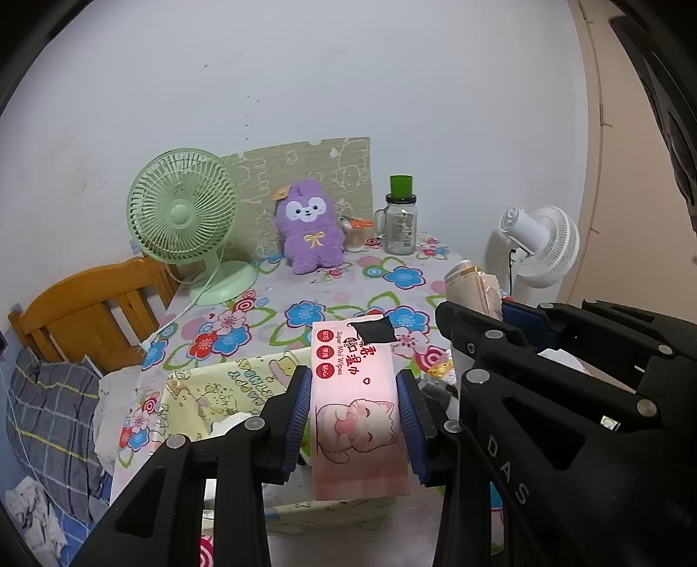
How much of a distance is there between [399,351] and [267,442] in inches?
12.83

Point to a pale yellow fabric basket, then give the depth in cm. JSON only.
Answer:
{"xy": [209, 393], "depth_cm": 25.2}

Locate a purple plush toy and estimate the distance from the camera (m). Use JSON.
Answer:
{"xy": [309, 226], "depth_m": 0.568}

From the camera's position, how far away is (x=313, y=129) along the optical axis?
0.55 m

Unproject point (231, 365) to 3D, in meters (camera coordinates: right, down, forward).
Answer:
(-0.119, 0.060, 0.244)

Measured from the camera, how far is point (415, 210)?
23.31 inches

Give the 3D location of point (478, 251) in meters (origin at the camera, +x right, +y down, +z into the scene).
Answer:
(0.468, -0.195, 0.890)

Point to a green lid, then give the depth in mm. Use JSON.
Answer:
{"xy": [400, 187], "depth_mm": 557}

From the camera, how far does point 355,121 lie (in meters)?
0.56

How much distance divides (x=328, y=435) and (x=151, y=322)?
80.6 cm

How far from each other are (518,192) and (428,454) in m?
1.05

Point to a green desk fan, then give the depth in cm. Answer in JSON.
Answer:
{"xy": [183, 209], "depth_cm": 36.5}

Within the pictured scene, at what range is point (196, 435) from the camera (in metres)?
0.23

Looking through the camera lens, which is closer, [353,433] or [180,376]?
[353,433]

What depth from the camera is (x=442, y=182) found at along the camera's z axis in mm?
715

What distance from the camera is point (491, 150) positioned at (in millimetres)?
685

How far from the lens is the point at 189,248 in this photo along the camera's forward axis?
16.45 inches

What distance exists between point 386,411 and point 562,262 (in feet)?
2.68

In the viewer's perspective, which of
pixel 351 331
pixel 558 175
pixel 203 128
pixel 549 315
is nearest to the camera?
pixel 549 315

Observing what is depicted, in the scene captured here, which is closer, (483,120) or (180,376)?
(180,376)

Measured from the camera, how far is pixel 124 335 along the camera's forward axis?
2.148 feet
